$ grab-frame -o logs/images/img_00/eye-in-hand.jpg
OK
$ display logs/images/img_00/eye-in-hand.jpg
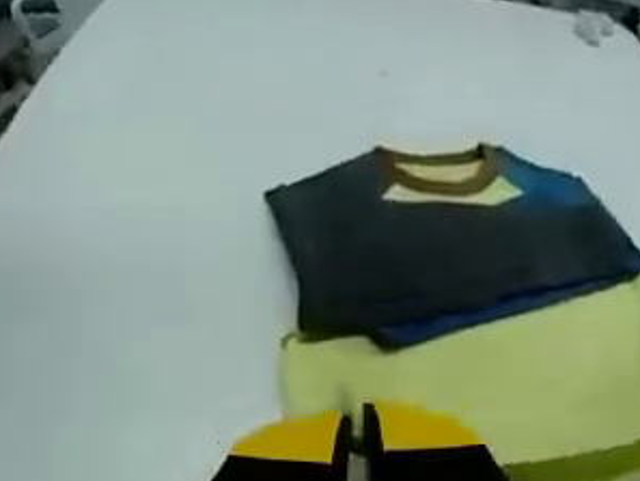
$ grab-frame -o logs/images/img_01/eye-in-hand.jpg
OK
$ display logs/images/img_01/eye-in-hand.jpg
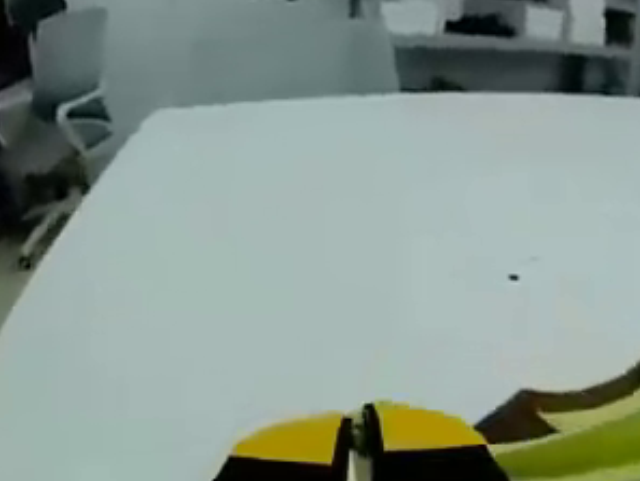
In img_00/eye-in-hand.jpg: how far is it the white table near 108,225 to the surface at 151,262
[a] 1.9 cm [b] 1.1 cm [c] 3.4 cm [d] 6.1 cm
d
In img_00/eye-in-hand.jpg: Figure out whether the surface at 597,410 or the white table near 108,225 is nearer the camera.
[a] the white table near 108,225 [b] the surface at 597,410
b
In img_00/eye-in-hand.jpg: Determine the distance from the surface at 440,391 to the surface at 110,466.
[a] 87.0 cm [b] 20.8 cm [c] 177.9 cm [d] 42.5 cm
b
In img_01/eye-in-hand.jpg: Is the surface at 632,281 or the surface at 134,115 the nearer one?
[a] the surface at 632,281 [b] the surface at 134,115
a
